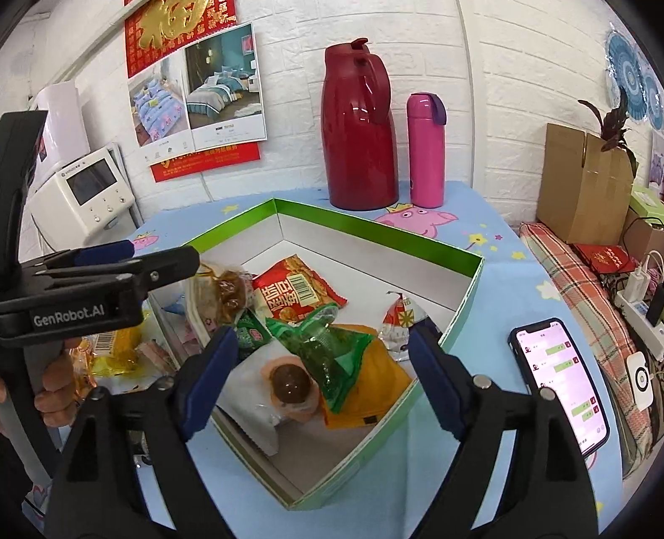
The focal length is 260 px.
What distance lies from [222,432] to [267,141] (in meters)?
0.56

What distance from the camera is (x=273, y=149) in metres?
0.52

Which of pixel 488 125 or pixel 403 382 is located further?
pixel 488 125

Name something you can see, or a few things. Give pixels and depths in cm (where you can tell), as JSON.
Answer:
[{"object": "orange packet", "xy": [375, 378], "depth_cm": 14.8}, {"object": "box", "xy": [375, 234], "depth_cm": 25.0}, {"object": "round brown snack", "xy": [291, 386], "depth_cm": 14.6}, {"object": "phone", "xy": [560, 378]}, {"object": "cardboard carton", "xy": [585, 183]}, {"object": "green wrapped snack", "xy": [329, 357], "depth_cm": 14.6}]

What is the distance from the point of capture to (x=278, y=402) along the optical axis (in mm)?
142

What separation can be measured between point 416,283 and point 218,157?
53.1 centimetres

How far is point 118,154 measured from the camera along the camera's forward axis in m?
0.53

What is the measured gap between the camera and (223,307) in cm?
20.2

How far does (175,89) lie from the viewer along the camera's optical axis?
0.41 meters

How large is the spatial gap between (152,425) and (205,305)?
0.16m

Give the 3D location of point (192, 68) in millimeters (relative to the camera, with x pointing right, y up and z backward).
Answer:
(-310, 455, -386)

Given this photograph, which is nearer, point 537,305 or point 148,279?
point 148,279

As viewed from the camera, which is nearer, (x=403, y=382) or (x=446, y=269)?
(x=403, y=382)

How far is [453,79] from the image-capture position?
1.238 ft

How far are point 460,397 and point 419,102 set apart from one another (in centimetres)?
40.5

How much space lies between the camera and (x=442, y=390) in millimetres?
76

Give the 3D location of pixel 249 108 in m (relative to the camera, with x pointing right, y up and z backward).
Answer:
(-0.172, 0.341, -0.448)

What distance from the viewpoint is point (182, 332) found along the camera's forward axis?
0.754ft
